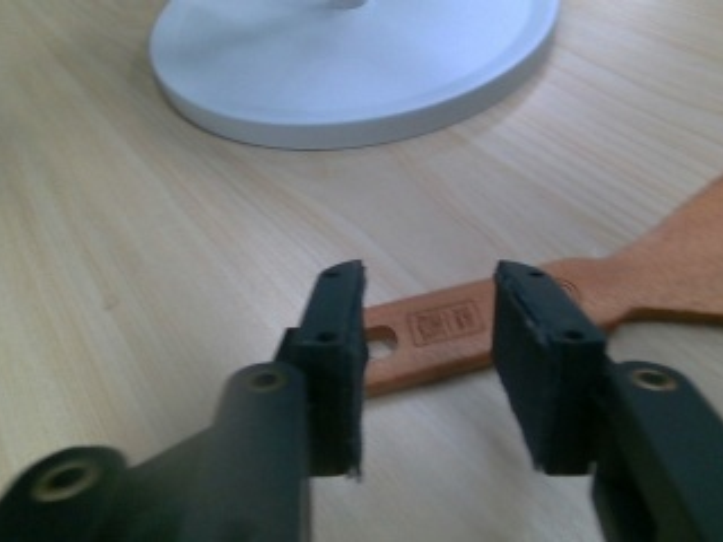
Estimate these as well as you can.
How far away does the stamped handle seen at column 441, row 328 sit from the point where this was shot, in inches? ~5.3 in.
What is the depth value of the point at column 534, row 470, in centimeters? ~11.7 cm.
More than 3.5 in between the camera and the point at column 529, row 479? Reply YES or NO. YES.
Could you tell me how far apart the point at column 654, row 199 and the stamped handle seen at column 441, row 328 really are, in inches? ~3.6 in.
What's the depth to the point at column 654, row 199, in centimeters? ~16.1 cm.
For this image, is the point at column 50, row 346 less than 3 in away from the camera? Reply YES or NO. NO.
